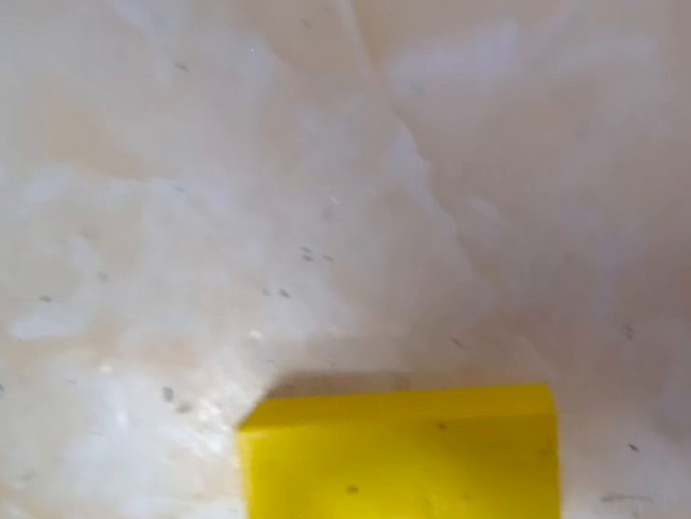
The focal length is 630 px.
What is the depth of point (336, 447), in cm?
11.9
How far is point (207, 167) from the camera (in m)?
0.126
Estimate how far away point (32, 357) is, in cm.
13.5
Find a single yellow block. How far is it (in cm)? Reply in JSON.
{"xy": [401, 485], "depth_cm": 11.9}
